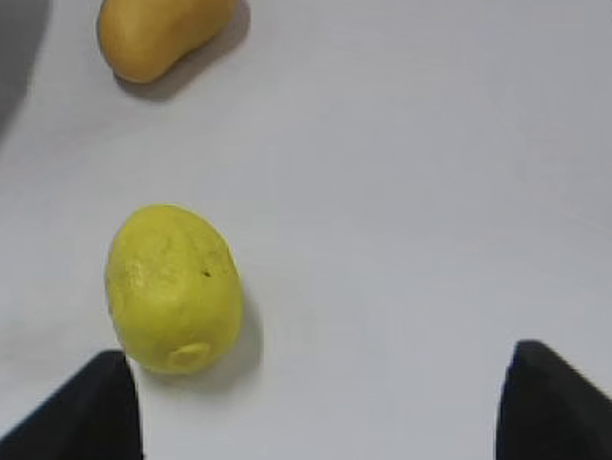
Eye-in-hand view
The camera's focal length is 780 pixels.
Question: Out of pixel (202,284) and the orange-yellow mango at (167,8), which one is the farther away?
Answer: The orange-yellow mango at (167,8)

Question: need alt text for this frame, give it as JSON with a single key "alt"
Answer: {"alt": "Wrist camera view of a yellow lemon-like fruit and a partly visible orange-yellow fruit on a white surface, with two black gripper tips at the bottom corners"}

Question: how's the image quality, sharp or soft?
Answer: It's a bit soft and low-res, but the main shapes are still clear.

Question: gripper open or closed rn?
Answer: It's open, with the two fingers spread apart.

